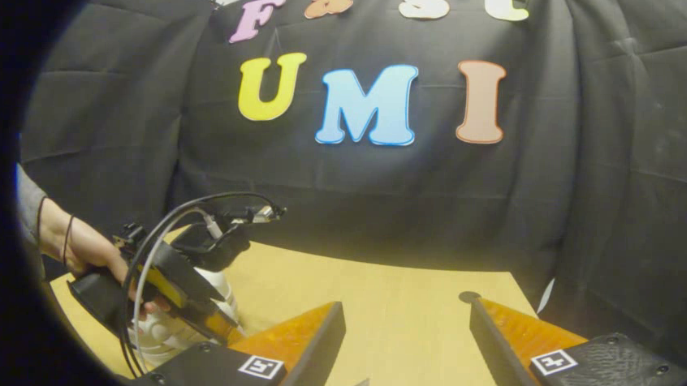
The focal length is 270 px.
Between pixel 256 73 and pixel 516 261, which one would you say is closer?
pixel 516 261

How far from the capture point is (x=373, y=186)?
32.58 inches

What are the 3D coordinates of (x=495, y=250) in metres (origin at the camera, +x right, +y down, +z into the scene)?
(0.485, 0.221, 0.722)

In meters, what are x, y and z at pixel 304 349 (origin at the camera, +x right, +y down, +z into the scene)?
(-0.023, 0.080, 0.098)

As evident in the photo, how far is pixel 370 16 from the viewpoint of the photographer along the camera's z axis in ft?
2.501

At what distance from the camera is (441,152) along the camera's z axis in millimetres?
741

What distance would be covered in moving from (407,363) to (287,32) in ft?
4.137

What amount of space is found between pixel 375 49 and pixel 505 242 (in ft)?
2.865

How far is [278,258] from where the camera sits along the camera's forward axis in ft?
2.419

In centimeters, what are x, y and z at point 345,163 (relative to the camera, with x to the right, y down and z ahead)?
(0.5, -11.0, 85.1)

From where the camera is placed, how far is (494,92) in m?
0.652

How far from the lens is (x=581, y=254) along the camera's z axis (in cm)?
49.4

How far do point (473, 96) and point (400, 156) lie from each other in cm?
31.9

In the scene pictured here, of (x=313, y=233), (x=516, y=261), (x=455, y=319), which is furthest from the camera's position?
(x=313, y=233)

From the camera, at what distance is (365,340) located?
412mm

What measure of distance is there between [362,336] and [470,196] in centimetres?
56.3

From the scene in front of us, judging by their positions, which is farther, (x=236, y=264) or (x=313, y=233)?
(x=313, y=233)

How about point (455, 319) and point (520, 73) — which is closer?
point (455, 319)

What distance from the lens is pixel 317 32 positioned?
83.9 centimetres

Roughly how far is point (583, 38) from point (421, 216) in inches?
37.58

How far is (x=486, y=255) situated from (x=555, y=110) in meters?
0.596

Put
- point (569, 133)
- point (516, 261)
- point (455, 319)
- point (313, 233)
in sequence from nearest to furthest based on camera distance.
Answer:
point (455, 319)
point (569, 133)
point (516, 261)
point (313, 233)

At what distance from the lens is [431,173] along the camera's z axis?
0.759 m
